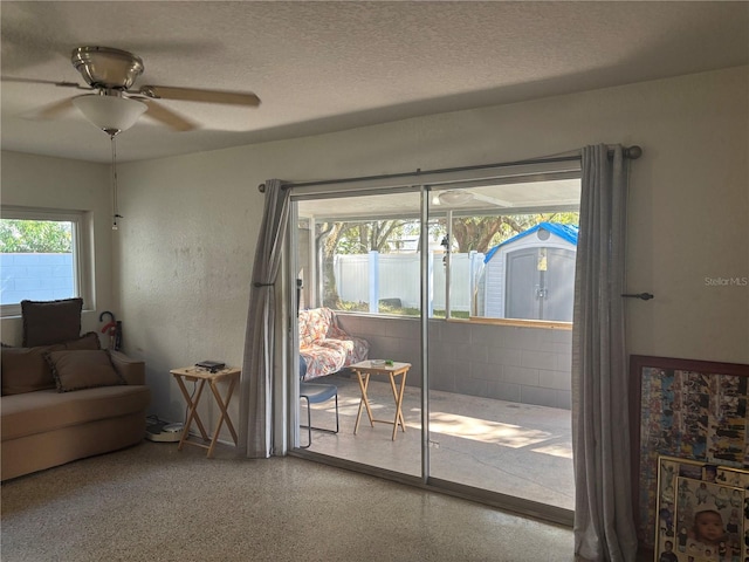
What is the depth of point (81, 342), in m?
4.742
